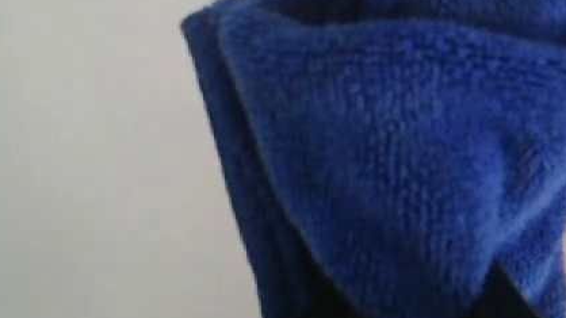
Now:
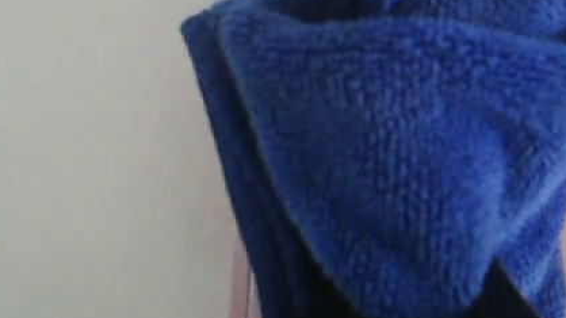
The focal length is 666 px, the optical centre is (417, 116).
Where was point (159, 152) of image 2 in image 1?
hidden
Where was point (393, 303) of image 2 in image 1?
moved
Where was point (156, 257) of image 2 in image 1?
hidden
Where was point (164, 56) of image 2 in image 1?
hidden
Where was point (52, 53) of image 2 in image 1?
hidden
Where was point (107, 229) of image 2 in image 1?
hidden
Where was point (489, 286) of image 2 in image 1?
on the gripper
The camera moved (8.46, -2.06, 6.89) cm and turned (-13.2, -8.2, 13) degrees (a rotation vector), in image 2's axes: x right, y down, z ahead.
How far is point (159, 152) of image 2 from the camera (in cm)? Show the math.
Same point in image 1: hidden, so can't triangulate
Depth by eye ≈ 15.3 cm
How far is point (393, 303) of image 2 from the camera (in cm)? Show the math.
Same point in image 1: it moved, so can't triangulate
Depth by eye ≈ 8.3 cm
